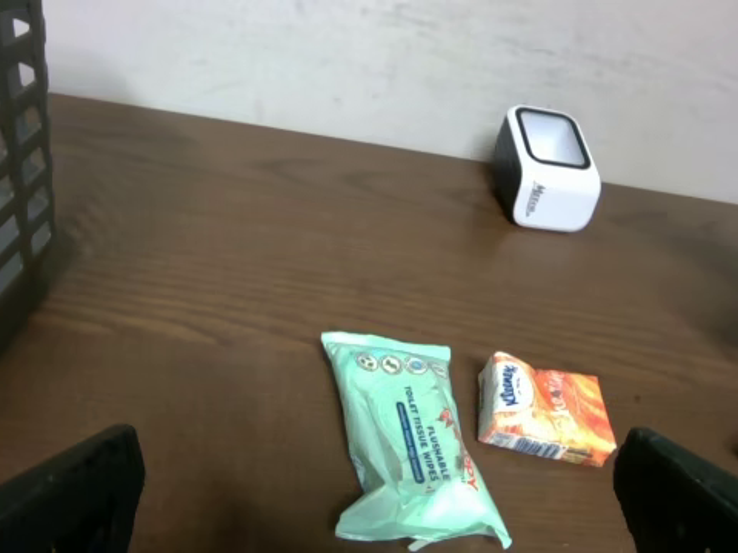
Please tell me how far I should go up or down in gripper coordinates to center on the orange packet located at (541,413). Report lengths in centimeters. The TCP, moving up or down in the tool frame to center on the orange packet located at (541,413), needs to go 11.9 cm down.
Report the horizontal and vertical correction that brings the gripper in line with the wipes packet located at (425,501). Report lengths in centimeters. Adjust 2.4 cm to the right and 12.2 cm down.
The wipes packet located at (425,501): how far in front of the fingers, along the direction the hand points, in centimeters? 9.0 cm ahead.
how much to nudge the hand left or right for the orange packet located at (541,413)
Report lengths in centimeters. Best guess: 9.4 cm to the right.
